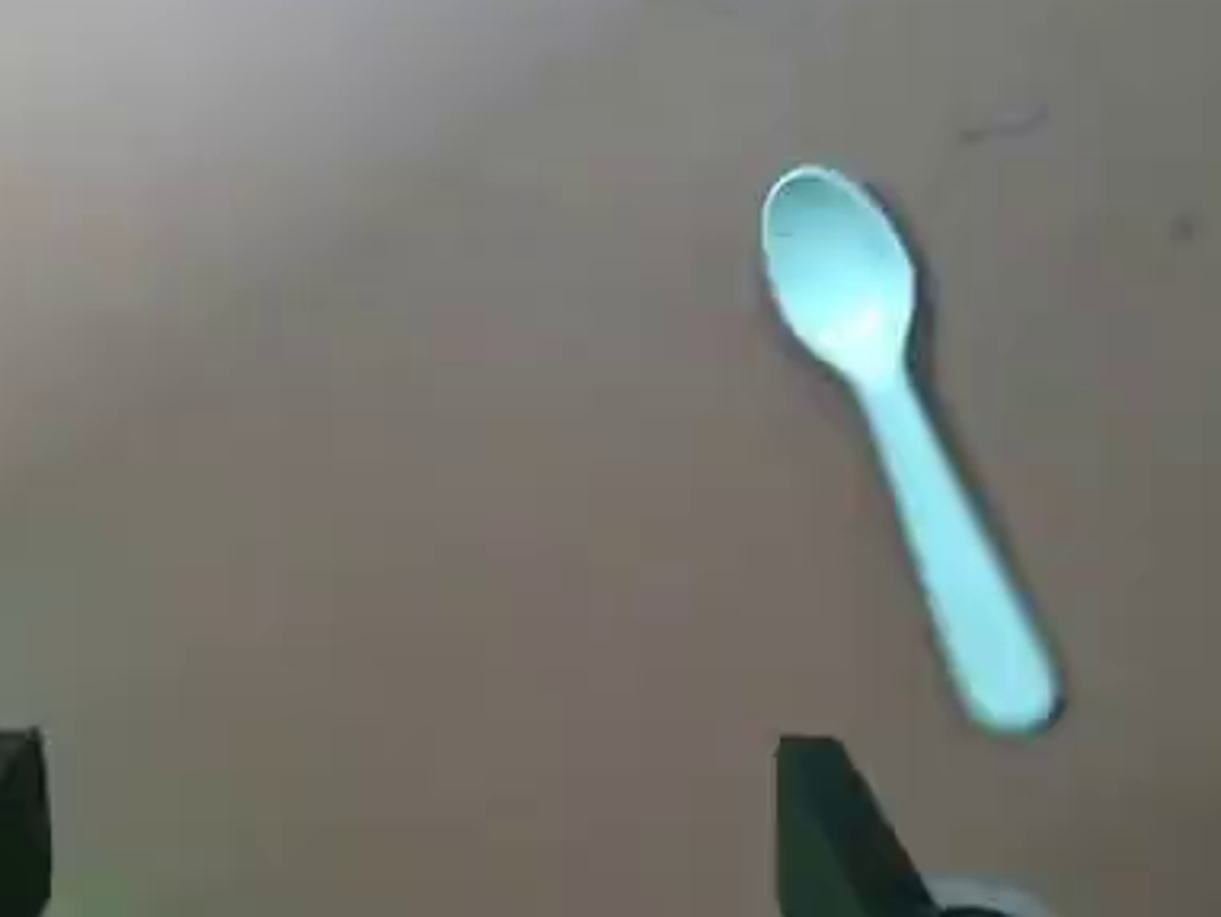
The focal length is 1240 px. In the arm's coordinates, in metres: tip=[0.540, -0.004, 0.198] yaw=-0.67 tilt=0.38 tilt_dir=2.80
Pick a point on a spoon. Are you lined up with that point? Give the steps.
Spoon: pixel (839, 263)
Spot straight below the gripper: (712, 360)
Gap right in the image ~ 0.032 m
Gap up in the image ~ 0.028 m
Image right, in the arm's axes = (cos(yaw), sin(yaw)) = (cos(-0.67), sin(-0.67)) = (0.784, -0.621)
Image up, in the arm's axes = (-sin(yaw), cos(yaw)) = (0.621, 0.784)
Move = gap right * image right + gap up * image up = 0.032 * (0.784, -0.621) + 0.028 * (0.621, 0.784) = (0.042, 0.002) m
Target = tip + move = (0.540, -0.004) + (0.042, 0.002) = (0.582, -0.002) m
Length of the move = sqrt(0.042**2 + 0.002**2) = 0.042 m
Lined up (within 0.02 m)? 0.042 >= 0.02, so no
